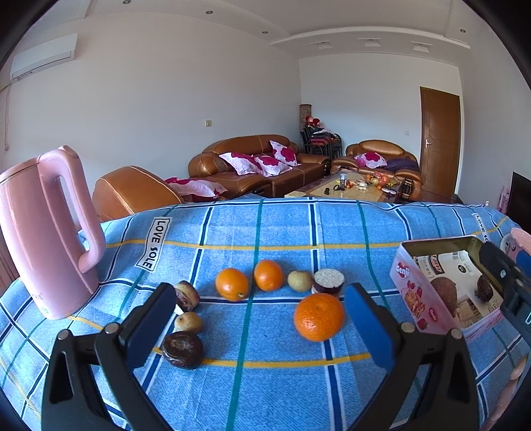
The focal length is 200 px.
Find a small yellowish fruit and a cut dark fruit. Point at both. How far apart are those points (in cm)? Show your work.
Small yellowish fruit: pixel (300, 280), depth ≈ 21.5 cm
Cut dark fruit: pixel (328, 281), depth ≈ 19.6 cm
Offset across the image ≈ 2.7 cm
Depth offset = 21.5 - 19.6 = 1.9 cm
Straight-line distance = sqrt(offset across the image^2 + depth offset^2) = sqrt(2.7^2 + 1.9^2) = 3.3 cm
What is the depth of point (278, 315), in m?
0.194
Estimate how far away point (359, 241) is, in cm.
26.1
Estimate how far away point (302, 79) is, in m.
3.553
